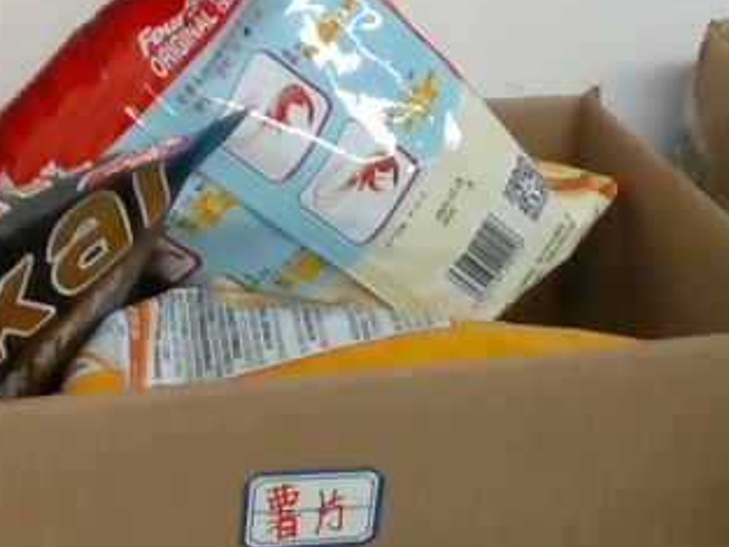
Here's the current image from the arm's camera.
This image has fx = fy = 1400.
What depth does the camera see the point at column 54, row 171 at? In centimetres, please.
46.3
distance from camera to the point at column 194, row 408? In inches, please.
13.7
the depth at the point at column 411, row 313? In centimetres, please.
49.0
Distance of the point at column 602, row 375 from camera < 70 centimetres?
Yep
